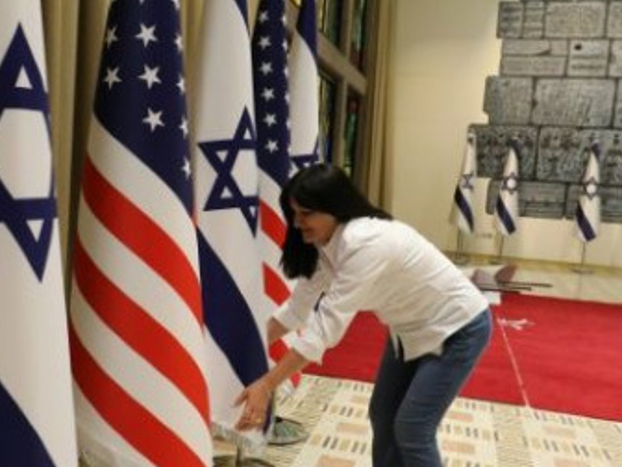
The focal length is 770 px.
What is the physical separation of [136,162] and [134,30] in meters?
0.33

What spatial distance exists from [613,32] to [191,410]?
1063cm

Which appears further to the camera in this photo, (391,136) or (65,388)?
(391,136)

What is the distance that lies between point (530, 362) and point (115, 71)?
423cm

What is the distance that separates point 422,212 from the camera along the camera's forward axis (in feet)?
38.6

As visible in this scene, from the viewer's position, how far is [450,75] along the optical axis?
1160 cm

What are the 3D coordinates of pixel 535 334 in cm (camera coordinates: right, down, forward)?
(172, 79, 630)

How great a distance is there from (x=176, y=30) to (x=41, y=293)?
958 millimetres

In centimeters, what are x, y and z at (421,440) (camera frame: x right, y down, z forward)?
(32, 61, 233)

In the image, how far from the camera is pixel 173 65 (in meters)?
1.86

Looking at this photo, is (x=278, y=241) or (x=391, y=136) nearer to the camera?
(x=278, y=241)

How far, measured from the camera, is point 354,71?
905 cm

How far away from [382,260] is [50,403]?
116cm

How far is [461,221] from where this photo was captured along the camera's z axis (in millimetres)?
11100

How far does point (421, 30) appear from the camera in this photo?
11654 mm

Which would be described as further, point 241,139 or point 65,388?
point 241,139

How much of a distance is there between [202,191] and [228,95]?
1.04 ft

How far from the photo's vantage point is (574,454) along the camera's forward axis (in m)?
3.67

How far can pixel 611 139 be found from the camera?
11.1 meters

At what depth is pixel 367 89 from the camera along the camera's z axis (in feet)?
33.4

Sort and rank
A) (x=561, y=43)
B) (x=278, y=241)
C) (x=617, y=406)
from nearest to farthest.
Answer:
(x=278, y=241)
(x=617, y=406)
(x=561, y=43)

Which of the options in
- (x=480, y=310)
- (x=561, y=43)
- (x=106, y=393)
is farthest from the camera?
(x=561, y=43)

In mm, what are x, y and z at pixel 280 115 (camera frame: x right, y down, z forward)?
(-136, -486, 3203)
